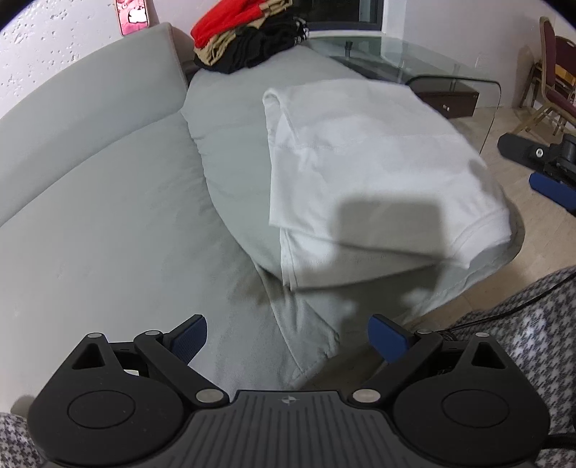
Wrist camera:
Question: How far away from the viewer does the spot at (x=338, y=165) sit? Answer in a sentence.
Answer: The camera is 9.2 inches from the spot at (x=338, y=165).

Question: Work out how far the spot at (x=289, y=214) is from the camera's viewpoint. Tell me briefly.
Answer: About 9.0 inches.

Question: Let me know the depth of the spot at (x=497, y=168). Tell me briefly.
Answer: Roughly 34.5 inches.

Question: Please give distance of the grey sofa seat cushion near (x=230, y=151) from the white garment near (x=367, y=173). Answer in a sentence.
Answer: My estimate is 7.6 inches.

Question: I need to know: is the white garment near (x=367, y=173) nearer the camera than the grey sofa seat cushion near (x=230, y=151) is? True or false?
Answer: True

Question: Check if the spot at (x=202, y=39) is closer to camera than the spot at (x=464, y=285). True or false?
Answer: False

